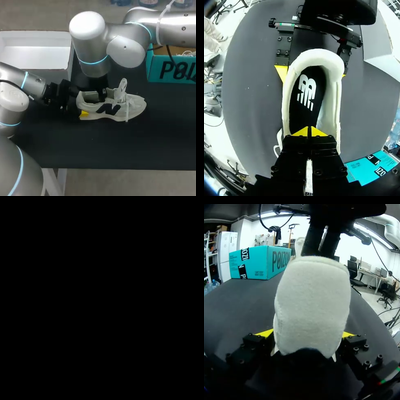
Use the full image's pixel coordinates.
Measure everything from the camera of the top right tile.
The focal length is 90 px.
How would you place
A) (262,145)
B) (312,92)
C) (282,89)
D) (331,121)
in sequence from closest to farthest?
(331,121) < (312,92) < (282,89) < (262,145)

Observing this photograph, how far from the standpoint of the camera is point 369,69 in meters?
0.183

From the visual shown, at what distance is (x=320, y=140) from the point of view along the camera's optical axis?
0.080m

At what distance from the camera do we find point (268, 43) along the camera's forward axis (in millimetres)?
161

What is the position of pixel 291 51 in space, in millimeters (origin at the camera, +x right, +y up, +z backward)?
(-25, 100, -169)

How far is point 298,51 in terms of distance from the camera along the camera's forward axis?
0.555 ft

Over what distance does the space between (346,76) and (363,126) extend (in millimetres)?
171

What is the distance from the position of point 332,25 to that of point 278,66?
95 millimetres

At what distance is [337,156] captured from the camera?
6.0 cm

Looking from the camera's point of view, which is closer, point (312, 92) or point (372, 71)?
point (312, 92)

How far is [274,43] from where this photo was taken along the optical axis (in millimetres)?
163

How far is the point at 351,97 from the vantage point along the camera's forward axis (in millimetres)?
192

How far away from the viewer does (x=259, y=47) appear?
0.530 ft

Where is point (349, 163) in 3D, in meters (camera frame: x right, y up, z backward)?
(0.178, -0.262, -0.231)

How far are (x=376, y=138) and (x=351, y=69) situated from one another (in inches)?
12.49

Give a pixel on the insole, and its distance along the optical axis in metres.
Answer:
(309, 92), 0.146 metres

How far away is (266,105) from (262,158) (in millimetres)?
188

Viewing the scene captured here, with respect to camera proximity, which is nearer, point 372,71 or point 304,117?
point 304,117
